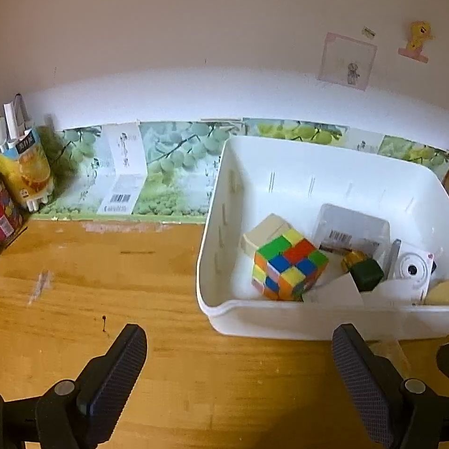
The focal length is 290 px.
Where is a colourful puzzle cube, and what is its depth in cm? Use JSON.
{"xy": [289, 265], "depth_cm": 26.9}
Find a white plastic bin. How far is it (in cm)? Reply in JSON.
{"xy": [289, 180], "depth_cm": 39.9}
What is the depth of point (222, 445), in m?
0.21
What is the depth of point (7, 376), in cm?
22.7
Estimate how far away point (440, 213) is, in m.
0.32
